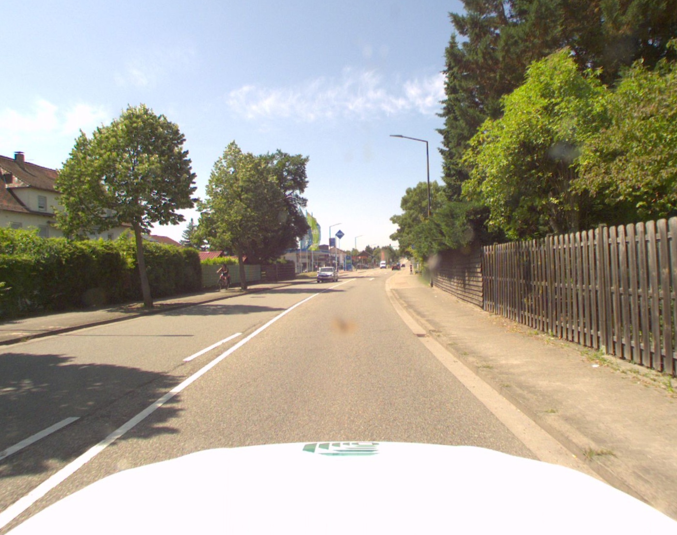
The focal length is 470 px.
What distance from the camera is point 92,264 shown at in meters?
18.3

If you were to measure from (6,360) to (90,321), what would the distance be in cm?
519

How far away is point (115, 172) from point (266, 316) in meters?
7.70

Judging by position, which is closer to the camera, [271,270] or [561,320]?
[561,320]

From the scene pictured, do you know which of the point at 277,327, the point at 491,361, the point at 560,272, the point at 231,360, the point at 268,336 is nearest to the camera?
the point at 491,361

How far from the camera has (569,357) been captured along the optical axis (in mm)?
6851

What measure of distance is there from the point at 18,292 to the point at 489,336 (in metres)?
15.1

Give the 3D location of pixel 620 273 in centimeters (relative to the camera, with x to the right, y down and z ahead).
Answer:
(386, 8, 646)

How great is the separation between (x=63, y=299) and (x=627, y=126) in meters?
17.7

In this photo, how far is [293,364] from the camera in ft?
23.6

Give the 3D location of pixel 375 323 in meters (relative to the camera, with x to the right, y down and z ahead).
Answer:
(0.93, 1.43, 12.07)

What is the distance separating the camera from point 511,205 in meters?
12.7

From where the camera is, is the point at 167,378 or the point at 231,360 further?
the point at 231,360

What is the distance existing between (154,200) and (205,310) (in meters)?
4.24

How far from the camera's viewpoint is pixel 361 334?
33.3 feet

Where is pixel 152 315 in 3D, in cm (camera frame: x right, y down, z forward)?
(-594, 149, 1498)

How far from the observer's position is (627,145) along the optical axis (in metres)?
6.73

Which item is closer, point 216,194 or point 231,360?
point 231,360

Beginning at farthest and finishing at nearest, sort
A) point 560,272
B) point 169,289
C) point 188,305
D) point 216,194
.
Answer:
point 216,194
point 169,289
point 188,305
point 560,272

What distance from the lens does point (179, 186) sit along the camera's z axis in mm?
16973

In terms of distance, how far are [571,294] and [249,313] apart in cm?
985

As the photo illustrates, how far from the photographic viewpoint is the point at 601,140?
7324 millimetres

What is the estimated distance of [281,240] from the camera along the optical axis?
44.4 meters
